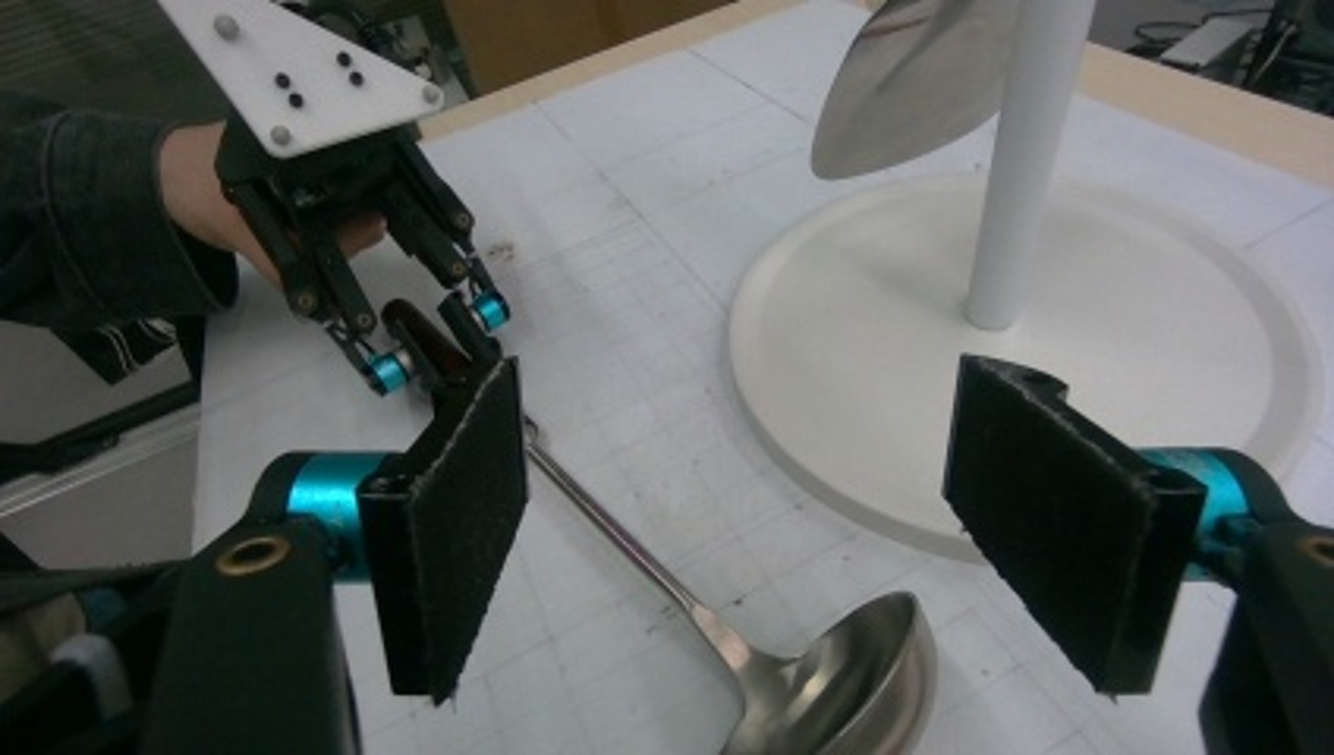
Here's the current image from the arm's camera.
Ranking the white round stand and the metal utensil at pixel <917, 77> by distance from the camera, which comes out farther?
the white round stand
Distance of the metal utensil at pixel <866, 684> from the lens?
7.1in
